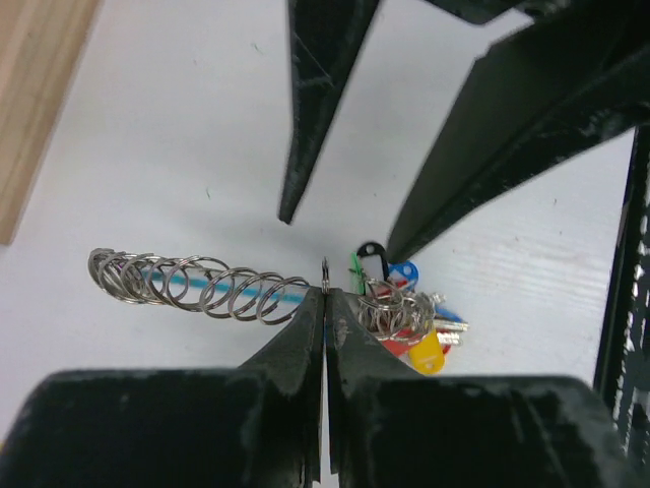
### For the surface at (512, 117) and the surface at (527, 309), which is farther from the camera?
The surface at (527, 309).

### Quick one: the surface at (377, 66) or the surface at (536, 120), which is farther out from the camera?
The surface at (377, 66).

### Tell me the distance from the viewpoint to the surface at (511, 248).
0.282 m.

